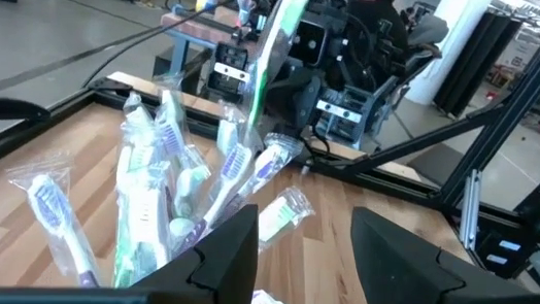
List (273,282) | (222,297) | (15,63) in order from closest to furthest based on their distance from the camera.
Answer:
(222,297)
(273,282)
(15,63)

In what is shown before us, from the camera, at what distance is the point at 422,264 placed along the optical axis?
6.5 cm

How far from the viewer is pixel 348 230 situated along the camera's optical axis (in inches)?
20.89

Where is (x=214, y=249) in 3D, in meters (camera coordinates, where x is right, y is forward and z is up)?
(-0.012, 0.073, -0.022)

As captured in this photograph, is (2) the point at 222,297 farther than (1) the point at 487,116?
No

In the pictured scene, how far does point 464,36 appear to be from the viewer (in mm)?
3893

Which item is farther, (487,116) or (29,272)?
(487,116)

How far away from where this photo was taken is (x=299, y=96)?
0.343 metres

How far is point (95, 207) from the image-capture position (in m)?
0.406

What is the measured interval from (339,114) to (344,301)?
228 millimetres

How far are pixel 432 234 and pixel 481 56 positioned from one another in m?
4.087

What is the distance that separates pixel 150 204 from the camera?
18.4 centimetres

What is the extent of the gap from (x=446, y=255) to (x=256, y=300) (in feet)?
0.361

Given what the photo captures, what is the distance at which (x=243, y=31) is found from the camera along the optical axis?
1.635 meters

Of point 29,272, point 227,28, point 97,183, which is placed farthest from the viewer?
point 227,28

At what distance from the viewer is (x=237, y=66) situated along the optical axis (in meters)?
0.379

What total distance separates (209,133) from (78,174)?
0.250 metres

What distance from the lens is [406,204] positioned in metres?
0.673

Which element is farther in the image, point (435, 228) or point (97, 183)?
point (435, 228)

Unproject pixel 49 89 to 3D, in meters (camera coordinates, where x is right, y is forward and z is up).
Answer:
(-1.572, 2.405, 0.447)

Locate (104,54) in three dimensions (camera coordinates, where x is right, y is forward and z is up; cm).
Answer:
(-160.6, 328.7, 94.8)

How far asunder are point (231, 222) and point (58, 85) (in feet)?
9.523

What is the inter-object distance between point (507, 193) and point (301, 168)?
10.321 feet
